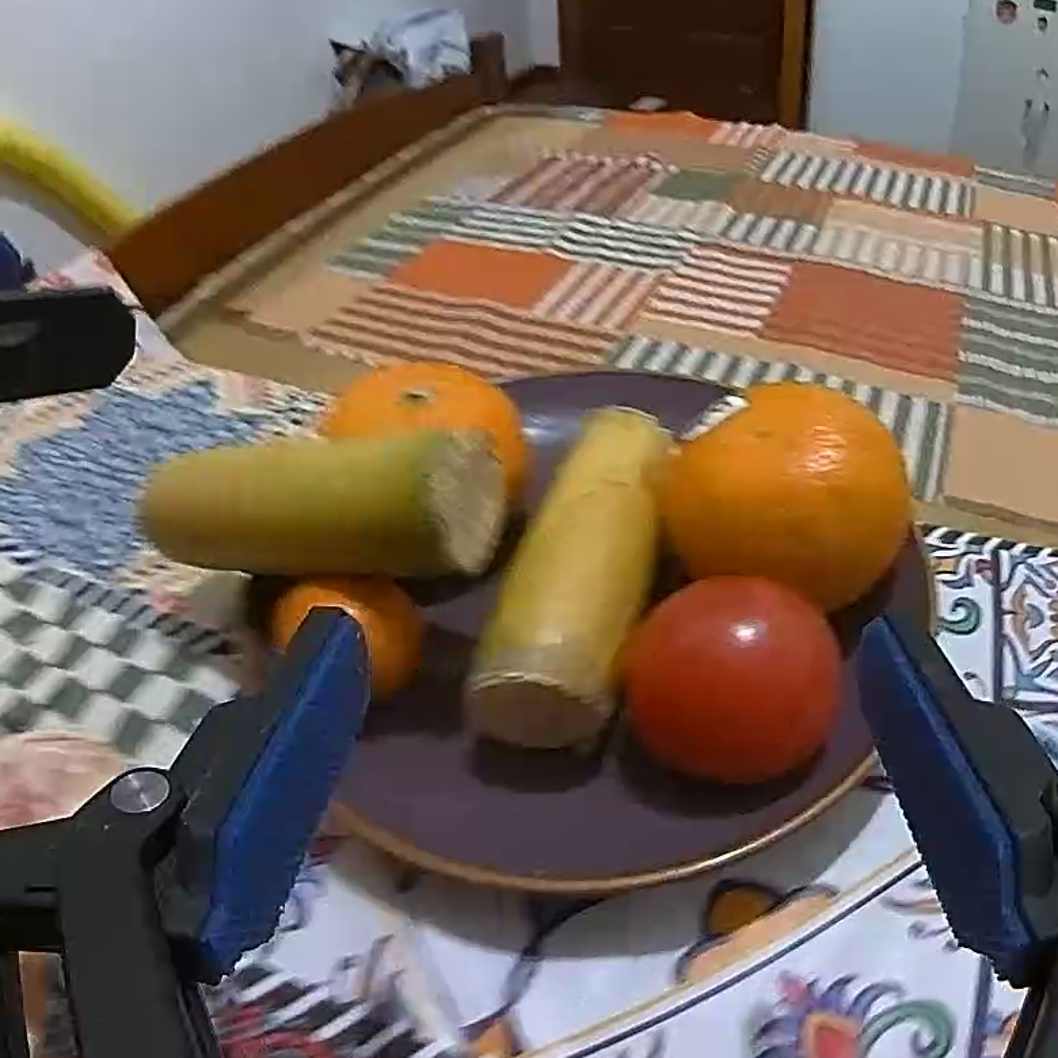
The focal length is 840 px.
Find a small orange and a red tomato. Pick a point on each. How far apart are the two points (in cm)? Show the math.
Small orange: at (794, 487), depth ≈ 20.1 cm
Red tomato: at (734, 670), depth ≈ 16.8 cm
Difference across the image ≈ 4.0 cm
Depth difference = 20.1 − 16.8 = 3.3 cm
Total distance = √(difference across the image² + depth difference²) = √(4.0² + 3.3²) = 5.2 cm
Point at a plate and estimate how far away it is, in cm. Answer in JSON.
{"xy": [463, 806], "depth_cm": 17.9}
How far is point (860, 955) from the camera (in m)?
0.157
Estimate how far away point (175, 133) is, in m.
1.425
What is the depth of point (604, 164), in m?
1.097
